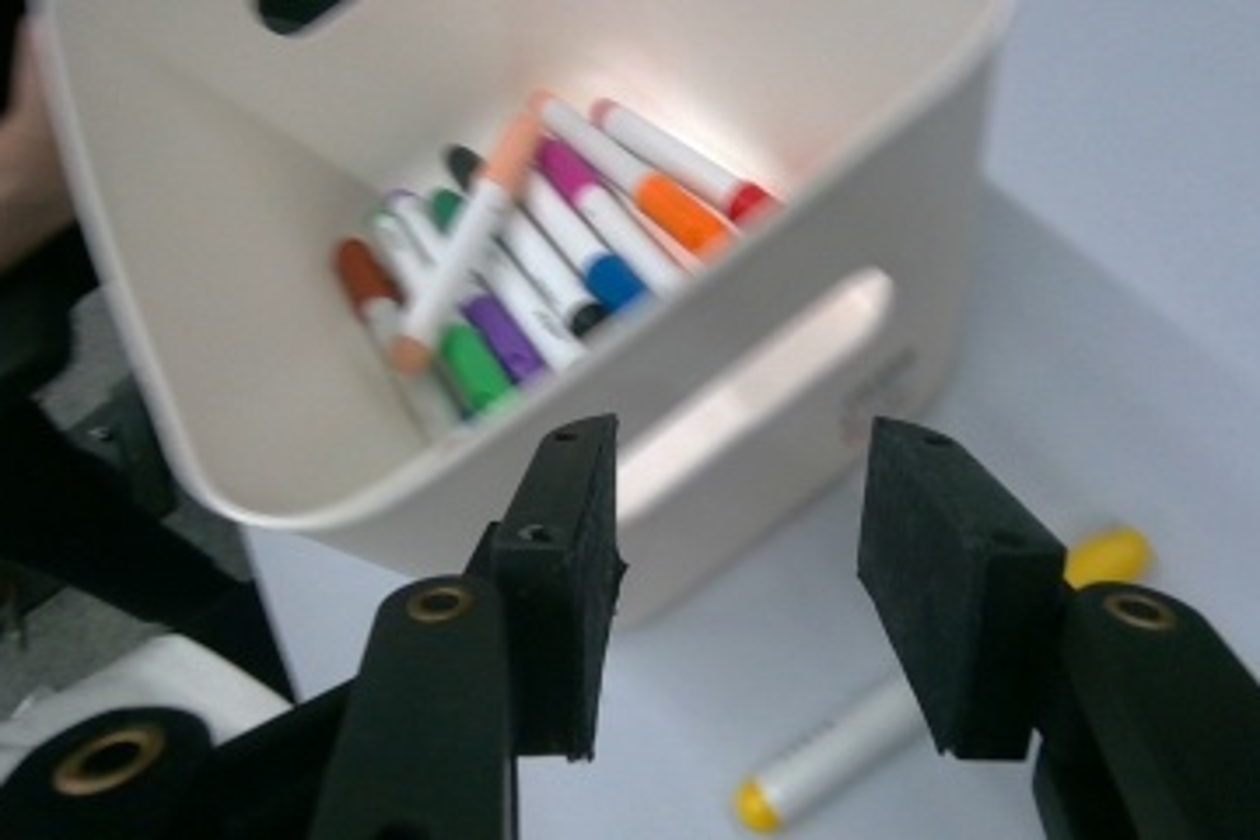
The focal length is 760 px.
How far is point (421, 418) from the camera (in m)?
0.276
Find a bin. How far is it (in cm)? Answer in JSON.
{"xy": [243, 131], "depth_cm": 29.3}
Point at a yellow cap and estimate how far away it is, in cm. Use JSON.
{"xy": [1107, 554], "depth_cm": 21.0}
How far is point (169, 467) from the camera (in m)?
1.279
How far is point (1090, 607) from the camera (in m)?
0.066
